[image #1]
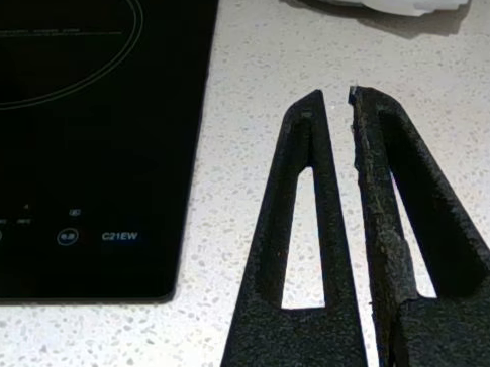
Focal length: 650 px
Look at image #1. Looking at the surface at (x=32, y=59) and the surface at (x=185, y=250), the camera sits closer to the surface at (x=185, y=250).
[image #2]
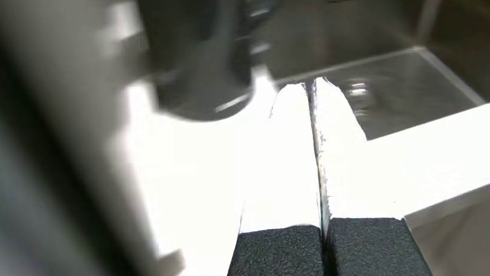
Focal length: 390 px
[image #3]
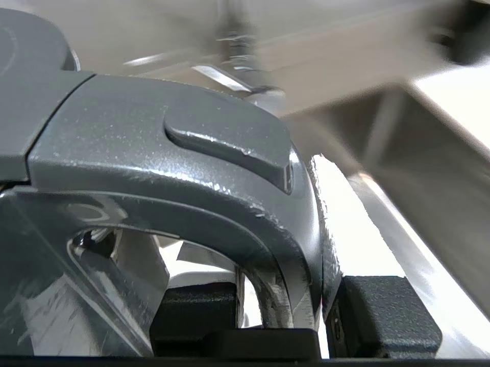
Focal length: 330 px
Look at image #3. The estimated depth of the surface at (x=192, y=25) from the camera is 41.4 cm.
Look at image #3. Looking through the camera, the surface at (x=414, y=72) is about 50.4 cm away.
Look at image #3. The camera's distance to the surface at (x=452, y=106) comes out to 46.2 cm.
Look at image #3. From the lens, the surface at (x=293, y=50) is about 49.8 cm away.
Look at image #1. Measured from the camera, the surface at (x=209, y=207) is 41.2 cm away.
